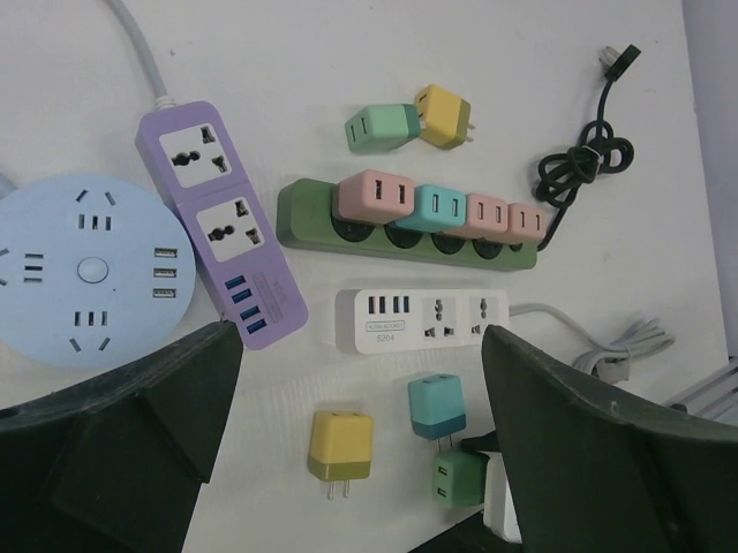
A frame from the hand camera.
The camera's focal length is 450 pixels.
In which direction, leftward or rightward from the camera, would a sideways sweep of the teal plug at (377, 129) bring it into contact with the round blue socket hub?
A: rightward
B: leftward
B
If the gripper swept sideways toward the round blue socket hub, which of its sides, left or right, would the gripper reach last, as seen from the camera?
A: left
B: right
A
If the wrist rolled 180 degrees so the camera is upside down, would the purple power strip at (182, 141) show up to the right or left of the green power strip at (306, 224)?
A: right
B: left
A
If y coordinates were measured upward from the bottom edge of the photo, which of the white power strip at (377, 322) or the green power strip at (306, 224) would have the smaller y?
A: the green power strip
B: the white power strip
B
If this photo were turned upside down, would the purple power strip at (182, 141) show up to the right or left of the teal plug?
A: left
B: right
B
